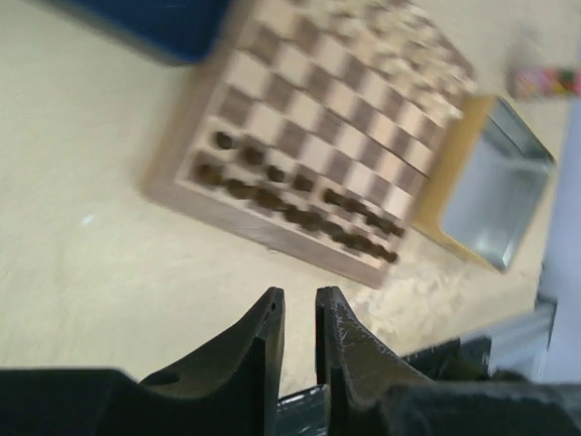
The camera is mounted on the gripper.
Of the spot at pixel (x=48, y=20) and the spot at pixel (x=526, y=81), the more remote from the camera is the spot at pixel (x=526, y=81).
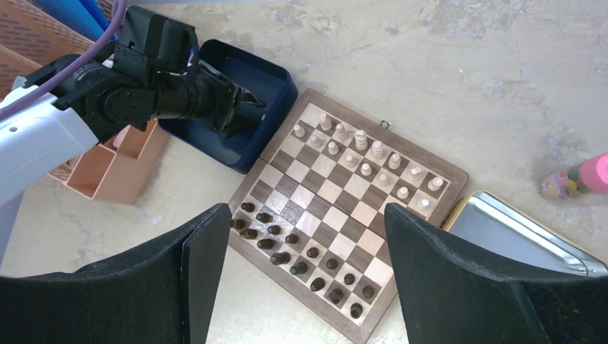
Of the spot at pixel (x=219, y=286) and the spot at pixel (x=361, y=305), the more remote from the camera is the spot at pixel (x=219, y=286).
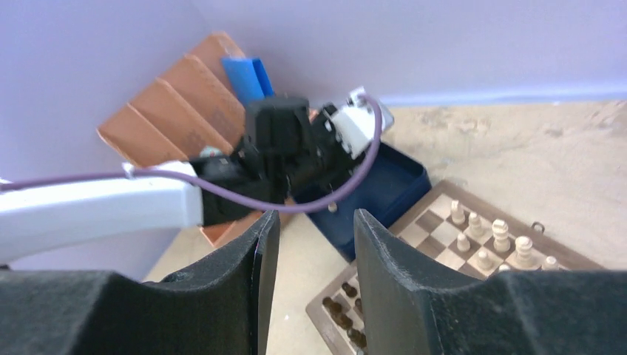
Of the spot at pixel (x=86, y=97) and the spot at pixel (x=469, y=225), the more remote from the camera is the spot at pixel (x=86, y=97).
